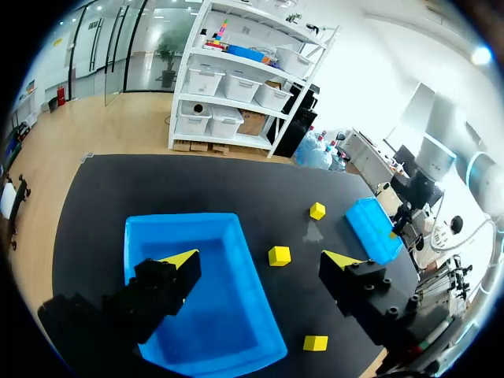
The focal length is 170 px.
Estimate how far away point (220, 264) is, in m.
0.255
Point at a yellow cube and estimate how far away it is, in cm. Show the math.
Position in the image: (279, 255)
Opposite edges: (268, 256), (290, 256)
Apparent span = 290 - 268 = 22 px
True span ~ 4.0 cm
Distance from the camera = focal length * true span / apparent span = 170 * 4.0 / 22 = 30.9 cm
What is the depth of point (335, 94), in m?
2.121
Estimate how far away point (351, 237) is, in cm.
44.2
